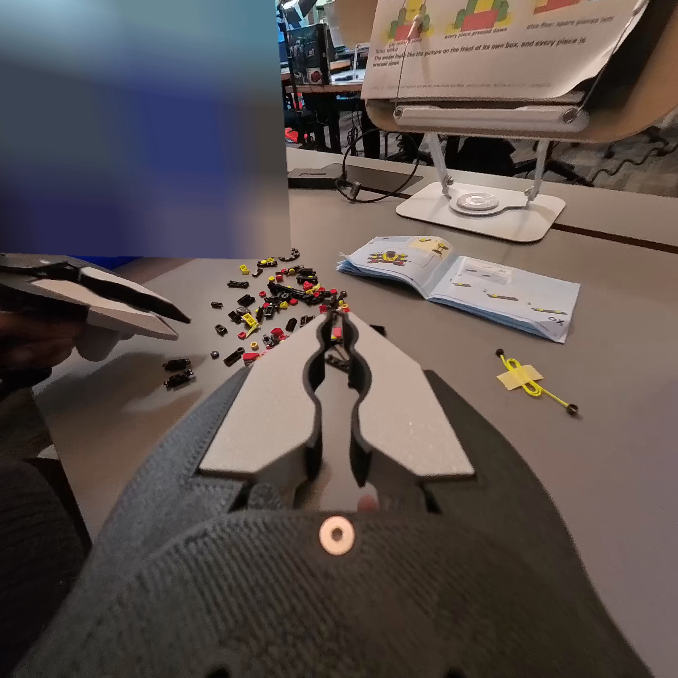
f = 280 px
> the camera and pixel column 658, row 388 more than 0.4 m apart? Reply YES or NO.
NO
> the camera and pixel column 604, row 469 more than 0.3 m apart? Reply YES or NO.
NO
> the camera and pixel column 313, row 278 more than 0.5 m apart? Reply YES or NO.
NO
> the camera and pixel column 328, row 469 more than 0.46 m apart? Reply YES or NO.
NO
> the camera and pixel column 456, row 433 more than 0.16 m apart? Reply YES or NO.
NO
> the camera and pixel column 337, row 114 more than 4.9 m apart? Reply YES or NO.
NO
